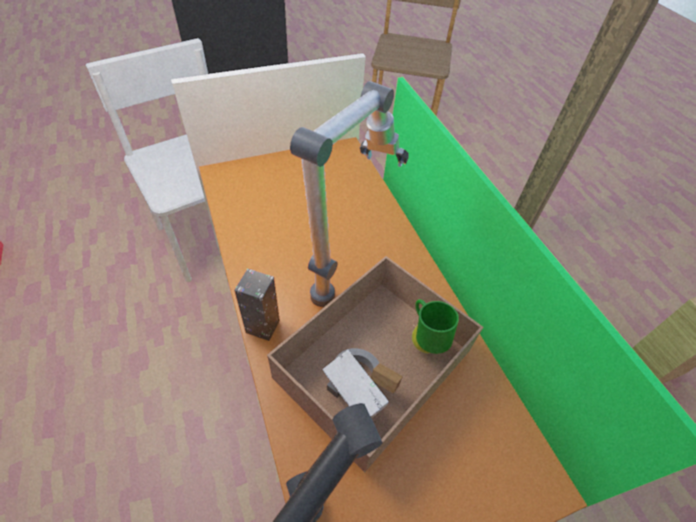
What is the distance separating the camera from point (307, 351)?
1095 mm

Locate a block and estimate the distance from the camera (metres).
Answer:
[386,378], 0.967 metres

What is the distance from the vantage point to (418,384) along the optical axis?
41.49 inches

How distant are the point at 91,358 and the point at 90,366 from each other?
0.039 meters

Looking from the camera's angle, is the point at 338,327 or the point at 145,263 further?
the point at 145,263

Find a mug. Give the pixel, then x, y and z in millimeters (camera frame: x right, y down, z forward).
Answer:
(438,321), at (216, 145, 1055)

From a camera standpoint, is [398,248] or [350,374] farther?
[398,248]

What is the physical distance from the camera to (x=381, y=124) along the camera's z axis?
3.307ft

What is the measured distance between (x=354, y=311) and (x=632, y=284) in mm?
1681

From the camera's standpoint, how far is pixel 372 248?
1.320m

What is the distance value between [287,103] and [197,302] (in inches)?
38.84

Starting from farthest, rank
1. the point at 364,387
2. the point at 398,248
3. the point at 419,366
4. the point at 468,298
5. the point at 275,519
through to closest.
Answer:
the point at 468,298
the point at 398,248
the point at 419,366
the point at 364,387
the point at 275,519

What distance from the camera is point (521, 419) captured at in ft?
3.336

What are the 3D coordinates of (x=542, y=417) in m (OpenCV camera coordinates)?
(0.550, 0.442, 1.243)

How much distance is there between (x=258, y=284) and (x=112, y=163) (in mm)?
2003

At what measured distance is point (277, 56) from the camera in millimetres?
2625

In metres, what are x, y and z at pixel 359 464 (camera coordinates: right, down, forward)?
(0.025, 0.424, 0.917)

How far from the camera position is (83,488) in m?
1.479

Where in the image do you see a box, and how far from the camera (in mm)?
(257, 304), 982 mm

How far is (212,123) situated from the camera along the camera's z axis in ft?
4.623
